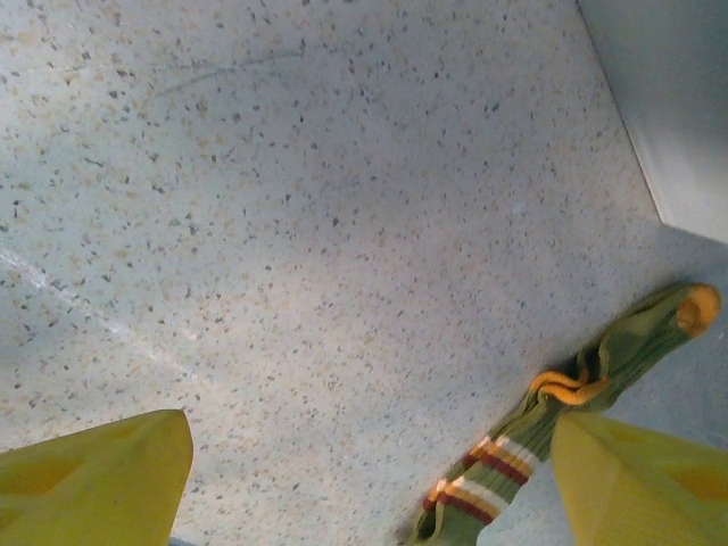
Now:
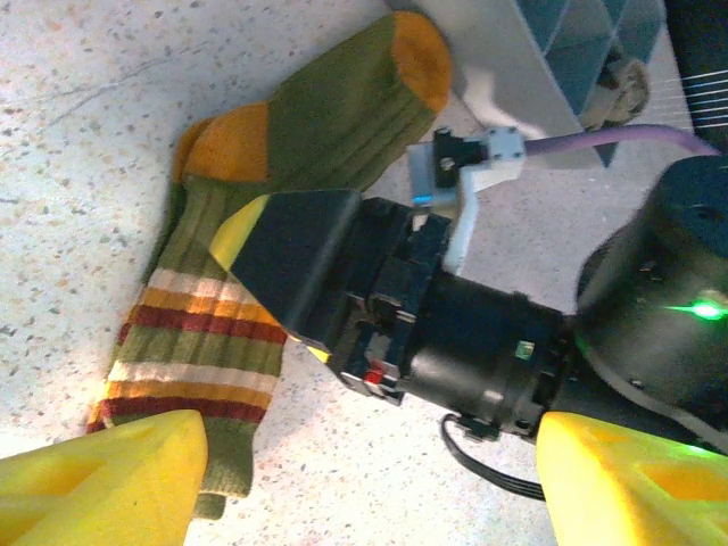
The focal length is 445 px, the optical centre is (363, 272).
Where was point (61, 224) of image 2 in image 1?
[138, 197]
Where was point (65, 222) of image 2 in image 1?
[142, 196]
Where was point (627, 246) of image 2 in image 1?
moved
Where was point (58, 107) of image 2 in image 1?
[170, 79]
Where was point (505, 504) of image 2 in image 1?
out of view
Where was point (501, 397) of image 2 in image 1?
out of view
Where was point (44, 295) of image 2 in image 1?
[102, 261]
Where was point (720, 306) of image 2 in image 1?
out of view
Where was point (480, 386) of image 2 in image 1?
out of view
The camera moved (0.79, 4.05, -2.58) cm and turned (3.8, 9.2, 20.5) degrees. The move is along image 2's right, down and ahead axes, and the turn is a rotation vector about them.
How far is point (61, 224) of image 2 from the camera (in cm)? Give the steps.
Same point in image 1: (138, 197)
Lens distortion: small
With the camera's turn undone = (138, 197) rotated by (-3.8, -9.2, -20.5) degrees = (33, 325)
Shift in y = 325 − 224 = 101 px
Pixels from centre = 325 − 272 = 53 px
Depth = (focal length × move down − pixels from centre × move ahead) ÷ shift = (445 × 4.05 − 53 × (-2.58)) ÷ 101 = (1802.25 − (-136.74)) ÷ 101 = 1938.99 ÷ 101 = 19.2 cm
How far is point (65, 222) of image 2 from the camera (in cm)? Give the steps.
Same point in image 1: (142, 196)
Lens distortion: small
With the camera's turn undone = (142, 196) rotated by (-3.8, -9.2, -20.5) degrees = (38, 323)
Shift in y = 323 − 222 = 101 px
Pixels from centre = 323 − 272 = 51 px
Depth = (focal length × move down − pixels from centre × move ahead) ÷ shift = (445 × 4.05 − 51 × (-2.58)) ÷ 101 = (1802.25 − (-131.58)) ÷ 101 = 1933.83 ÷ 101 = 19.1 cm
